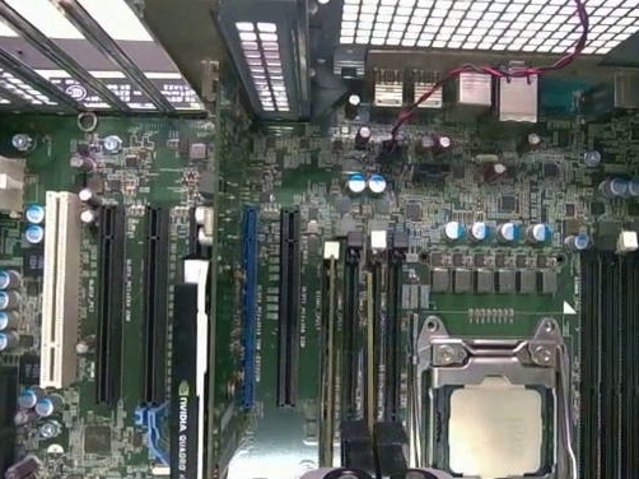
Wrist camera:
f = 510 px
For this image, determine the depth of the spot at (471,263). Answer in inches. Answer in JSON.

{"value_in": 9.3}

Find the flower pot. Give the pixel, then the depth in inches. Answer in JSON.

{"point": null, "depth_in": null}

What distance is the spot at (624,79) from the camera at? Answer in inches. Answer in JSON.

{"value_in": 8.6}

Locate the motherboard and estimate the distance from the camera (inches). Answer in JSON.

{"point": [505, 210], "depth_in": 9.4}

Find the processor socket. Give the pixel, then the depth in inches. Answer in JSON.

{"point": [490, 422], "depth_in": 8.9}

